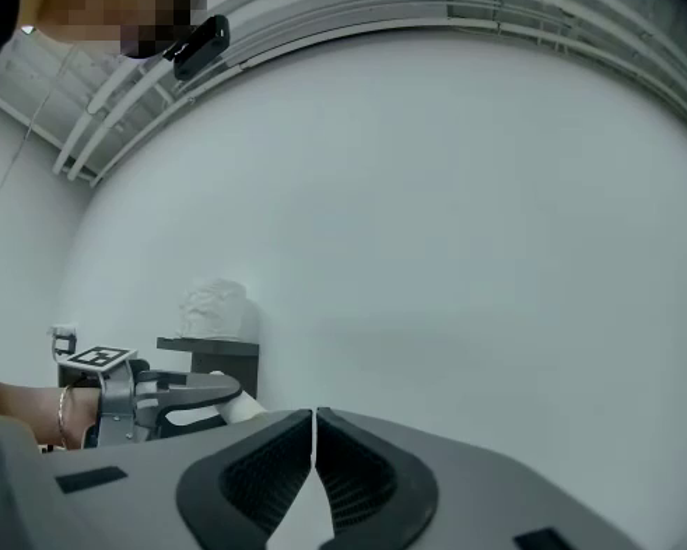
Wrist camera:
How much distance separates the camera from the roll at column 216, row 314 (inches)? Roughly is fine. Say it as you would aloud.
eleven inches
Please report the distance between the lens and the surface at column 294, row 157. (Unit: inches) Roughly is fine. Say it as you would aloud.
nineteen inches
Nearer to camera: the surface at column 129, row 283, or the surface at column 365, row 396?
the surface at column 365, row 396
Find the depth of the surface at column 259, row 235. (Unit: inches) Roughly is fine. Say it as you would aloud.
sixteen inches
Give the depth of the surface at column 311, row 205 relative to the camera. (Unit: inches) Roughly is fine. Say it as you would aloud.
sixteen inches
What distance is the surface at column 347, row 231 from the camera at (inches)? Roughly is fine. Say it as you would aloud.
fourteen inches
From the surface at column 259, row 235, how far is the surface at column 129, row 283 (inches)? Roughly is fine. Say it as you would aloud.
twenty-one inches
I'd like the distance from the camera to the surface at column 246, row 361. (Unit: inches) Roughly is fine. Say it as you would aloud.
twelve inches
